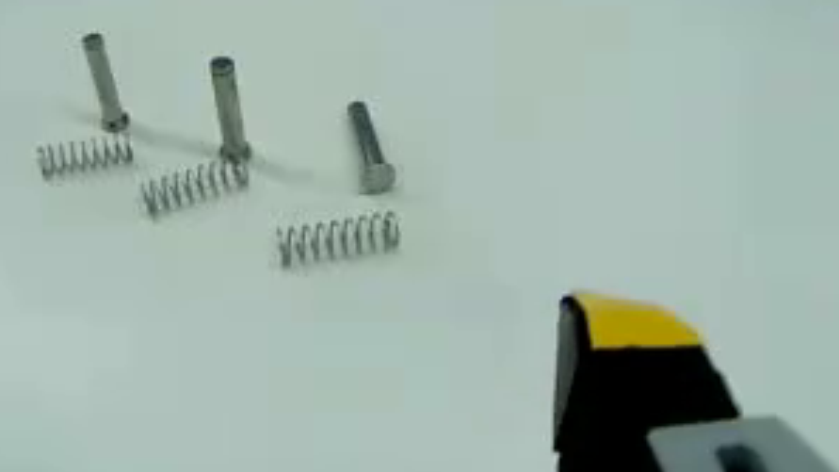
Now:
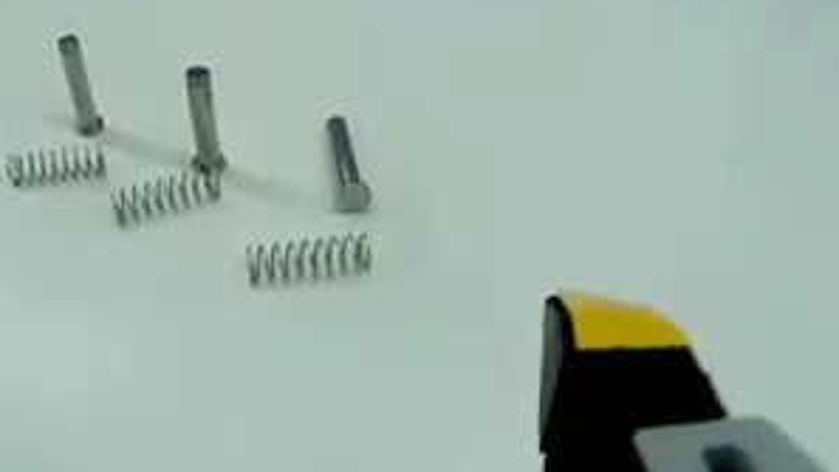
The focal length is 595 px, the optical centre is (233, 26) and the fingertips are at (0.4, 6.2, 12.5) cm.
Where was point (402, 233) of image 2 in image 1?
[429, 211]
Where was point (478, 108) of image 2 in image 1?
[495, 90]
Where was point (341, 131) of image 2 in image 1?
[363, 115]
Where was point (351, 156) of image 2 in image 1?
[374, 140]
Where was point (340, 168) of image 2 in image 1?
[364, 151]
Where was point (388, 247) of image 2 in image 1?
[415, 225]
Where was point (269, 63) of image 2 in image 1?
[286, 55]
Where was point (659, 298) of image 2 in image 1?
[668, 293]
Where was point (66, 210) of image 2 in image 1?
[93, 201]
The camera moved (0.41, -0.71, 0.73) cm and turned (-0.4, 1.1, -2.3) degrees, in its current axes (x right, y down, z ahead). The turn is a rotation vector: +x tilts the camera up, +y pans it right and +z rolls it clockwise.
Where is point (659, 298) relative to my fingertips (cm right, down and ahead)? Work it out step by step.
Same point in image 1: (668, 293)
Lens distortion: too large to triangulate
Depth ≈ 19.1 cm
Right of the camera ≈ 18.7 cm
Down from the camera ≈ 11.9 cm
Offset = (right, down, depth) - fingertips = (18.7, 11.9, 19.1) - (0.4, 6.2, 12.5) = (18.3, 5.7, 6.6) cm
Would the fingertips close on that exact spot? no
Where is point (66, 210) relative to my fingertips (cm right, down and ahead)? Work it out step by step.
Same point in image 1: (93, 201)
Lens distortion: too large to triangulate
Depth ≈ 27.4 cm
Right of the camera ≈ -8.2 cm
Down from the camera ≈ 9.0 cm
Offset = (right, down, depth) - fingertips = (-8.2, 9.0, 27.4) - (0.4, 6.2, 12.5) = (-8.6, 2.8, 14.9) cm
Would the fingertips close on that exact spot? no
